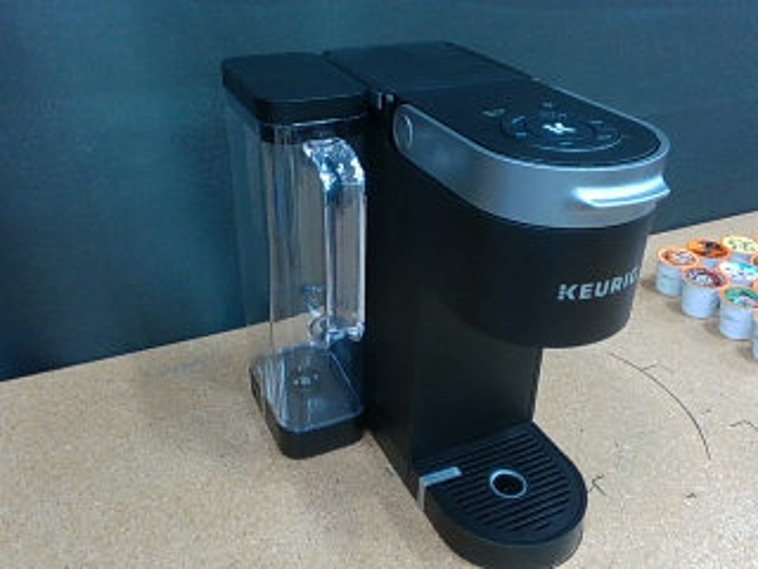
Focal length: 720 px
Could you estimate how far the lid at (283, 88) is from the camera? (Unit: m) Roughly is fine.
The distance between the lens and the lid at (283, 88) is 0.48 metres.
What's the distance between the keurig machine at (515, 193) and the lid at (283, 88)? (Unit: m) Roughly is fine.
The keurig machine at (515, 193) and the lid at (283, 88) are 0.18 metres apart.
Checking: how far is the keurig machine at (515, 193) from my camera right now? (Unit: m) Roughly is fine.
The depth of the keurig machine at (515, 193) is 0.38 metres.
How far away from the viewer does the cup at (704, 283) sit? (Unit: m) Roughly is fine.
In this image, the depth of the cup at (704, 283) is roughly 0.80 metres.
